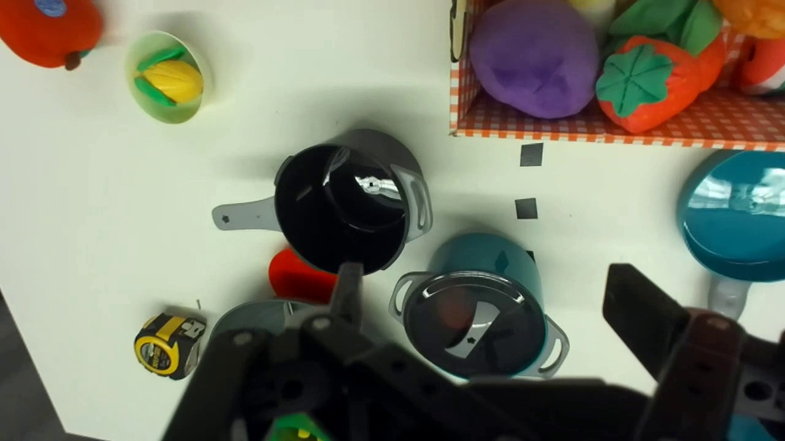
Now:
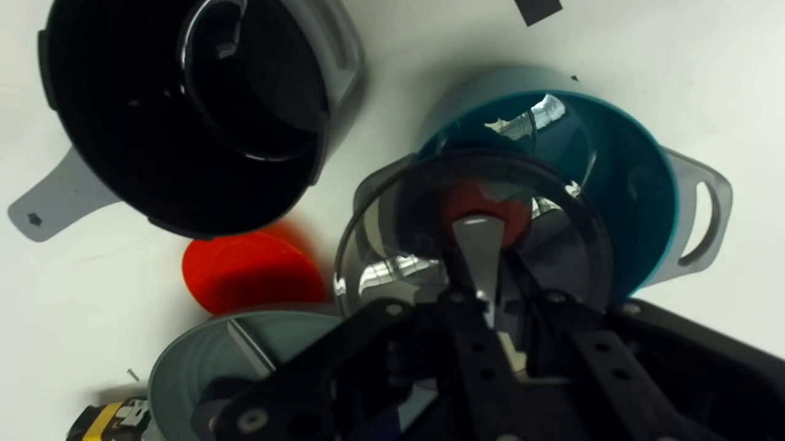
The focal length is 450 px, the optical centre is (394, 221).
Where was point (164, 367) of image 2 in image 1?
[235, 311]
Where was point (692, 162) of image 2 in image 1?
[555, 327]
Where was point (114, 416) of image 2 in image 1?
[180, 327]
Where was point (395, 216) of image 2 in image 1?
[415, 299]
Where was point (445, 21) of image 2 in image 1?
[476, 199]
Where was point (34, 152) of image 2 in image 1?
[215, 161]
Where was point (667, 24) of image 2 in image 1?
[584, 248]
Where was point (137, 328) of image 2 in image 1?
[218, 278]
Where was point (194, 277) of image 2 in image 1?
[275, 266]
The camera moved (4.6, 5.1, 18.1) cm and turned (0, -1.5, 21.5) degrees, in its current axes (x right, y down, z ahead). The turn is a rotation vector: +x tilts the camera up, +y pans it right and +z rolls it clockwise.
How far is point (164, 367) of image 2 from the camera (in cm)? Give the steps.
Same point in image 1: (235, 311)
Lens distortion: small
Corrected for the turn = (235, 311) rotated by (0, 1.5, -21.5) degrees = (291, 360)
Disparity in x = 291 − 164 = 127 px
Pixels from centre = 291 − 394 = -103 px
Depth = (focal length × move right − pixels from centre × move ahead) ÷ disparity = (450 × 4.6 − (-103) × 18.1) ÷ 127 = (2070 − (-1864.3)) ÷ 127 = 3934.3 ÷ 127 = 31.0 cm
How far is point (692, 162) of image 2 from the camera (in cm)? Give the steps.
Same point in image 1: (555, 327)
Lens distortion: small
Corrected for the turn = (555, 327) rotated by (0, 1.5, -21.5) degrees = (596, 259)
Disparity in y = 259 − 162 = 97 px
Pixels from centre = 259 − 221 = 38 px
Depth = (focal length × move down − pixels from centre × move ahead) ÷ disparity = (450 × 5.1 − 38 × 18.1) ÷ 97 = (2295 − 687.8) ÷ 97 = 1607.2 ÷ 97 = 16.6 cm
